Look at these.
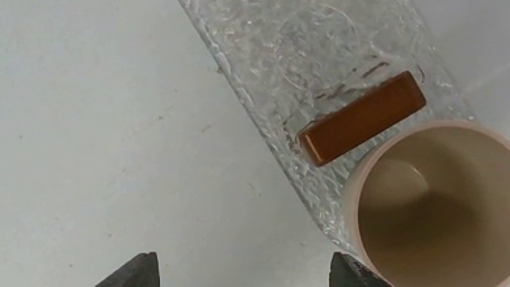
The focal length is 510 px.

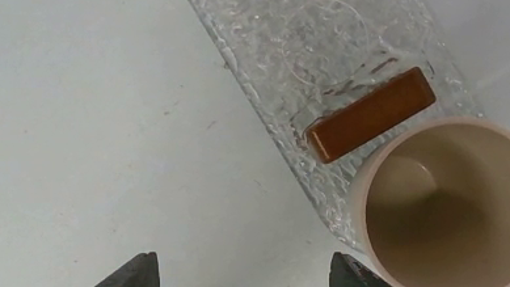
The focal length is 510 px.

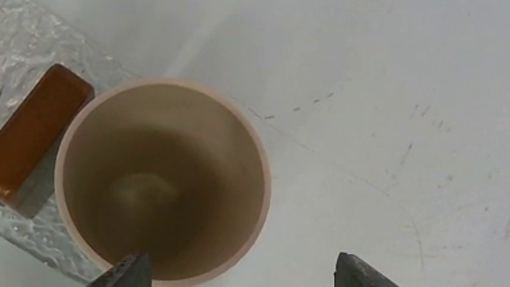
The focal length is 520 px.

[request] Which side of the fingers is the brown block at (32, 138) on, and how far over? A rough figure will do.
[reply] Left 85 mm.
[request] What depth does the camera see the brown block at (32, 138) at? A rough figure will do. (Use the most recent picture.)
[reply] ~206 mm.
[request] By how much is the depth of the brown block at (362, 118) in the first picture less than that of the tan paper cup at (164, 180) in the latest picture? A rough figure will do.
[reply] 49 mm.
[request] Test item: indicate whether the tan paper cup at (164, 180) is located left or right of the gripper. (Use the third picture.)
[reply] Left.
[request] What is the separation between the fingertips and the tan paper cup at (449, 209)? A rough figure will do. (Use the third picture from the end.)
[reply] ~178 mm.
